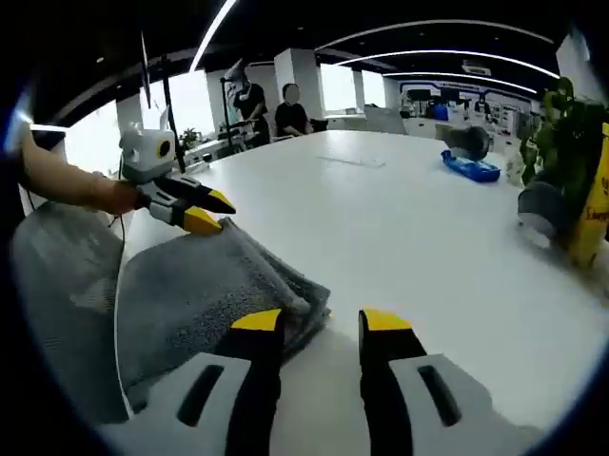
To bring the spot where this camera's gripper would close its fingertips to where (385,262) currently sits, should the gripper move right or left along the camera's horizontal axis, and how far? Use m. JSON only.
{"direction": "right", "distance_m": 0.059}

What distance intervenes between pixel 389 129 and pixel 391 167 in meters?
1.12

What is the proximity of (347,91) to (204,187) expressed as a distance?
6383mm

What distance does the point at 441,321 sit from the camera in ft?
0.40

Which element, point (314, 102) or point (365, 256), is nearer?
point (365, 256)

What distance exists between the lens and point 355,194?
13.17 inches

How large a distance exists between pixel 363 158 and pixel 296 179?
21.7cm

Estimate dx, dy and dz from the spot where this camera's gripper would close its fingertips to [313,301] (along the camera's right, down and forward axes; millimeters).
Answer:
(-13, 0, 3)

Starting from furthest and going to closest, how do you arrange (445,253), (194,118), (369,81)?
1. (369,81)
2. (194,118)
3. (445,253)

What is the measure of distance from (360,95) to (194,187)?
263.14 inches

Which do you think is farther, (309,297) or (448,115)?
(448,115)

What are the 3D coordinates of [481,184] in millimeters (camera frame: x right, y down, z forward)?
(371, -81, 328)

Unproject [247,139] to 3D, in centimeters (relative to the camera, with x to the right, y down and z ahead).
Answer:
(-85.7, -104.5, 230.5)

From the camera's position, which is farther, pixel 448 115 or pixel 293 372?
pixel 448 115

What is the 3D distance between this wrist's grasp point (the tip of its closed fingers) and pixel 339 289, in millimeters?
41

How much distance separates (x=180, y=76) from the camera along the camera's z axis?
2903mm

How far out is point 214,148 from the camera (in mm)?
2085

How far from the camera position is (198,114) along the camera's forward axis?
11.805 ft

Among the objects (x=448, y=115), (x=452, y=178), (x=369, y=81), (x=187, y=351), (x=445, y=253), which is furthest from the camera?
(x=369, y=81)

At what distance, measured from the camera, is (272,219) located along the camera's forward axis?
11.23 inches

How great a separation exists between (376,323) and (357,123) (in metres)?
3.33

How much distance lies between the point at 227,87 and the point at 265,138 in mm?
936

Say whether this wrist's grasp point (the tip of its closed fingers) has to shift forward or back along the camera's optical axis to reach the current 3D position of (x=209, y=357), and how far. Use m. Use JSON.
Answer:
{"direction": "back", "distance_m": 0.071}

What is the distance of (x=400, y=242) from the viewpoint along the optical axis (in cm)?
21.3

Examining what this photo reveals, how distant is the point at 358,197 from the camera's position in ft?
1.06

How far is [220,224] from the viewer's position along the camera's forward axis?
8.60 inches

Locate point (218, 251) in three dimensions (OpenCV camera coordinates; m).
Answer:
(-0.097, 0.030, 0.184)
